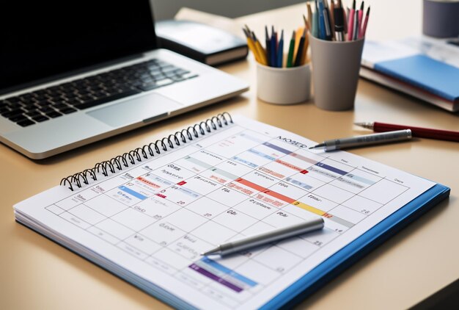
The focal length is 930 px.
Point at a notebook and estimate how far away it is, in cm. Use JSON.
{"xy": [201, 41], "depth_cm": 155.9}
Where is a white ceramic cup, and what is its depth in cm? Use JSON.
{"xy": [284, 84], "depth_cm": 136.7}
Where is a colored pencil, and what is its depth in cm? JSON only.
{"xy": [280, 50], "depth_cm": 135.9}
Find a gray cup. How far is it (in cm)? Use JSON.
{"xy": [335, 73], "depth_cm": 132.6}
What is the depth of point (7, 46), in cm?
136.0
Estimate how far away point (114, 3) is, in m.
1.469
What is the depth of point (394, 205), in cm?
110.2
